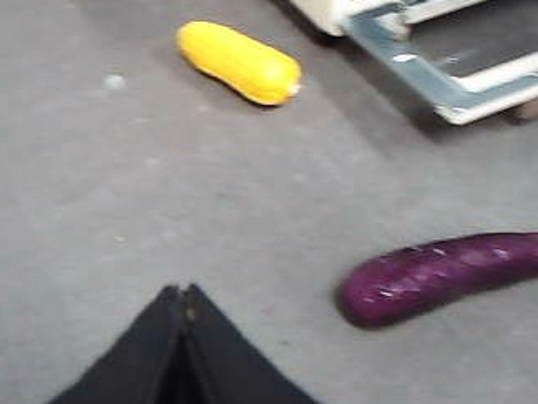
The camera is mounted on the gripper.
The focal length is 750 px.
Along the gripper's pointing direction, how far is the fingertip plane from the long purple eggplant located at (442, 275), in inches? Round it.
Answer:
12 in
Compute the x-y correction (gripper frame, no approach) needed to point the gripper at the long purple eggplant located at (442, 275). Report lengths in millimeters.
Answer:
160 mm right; 159 mm down
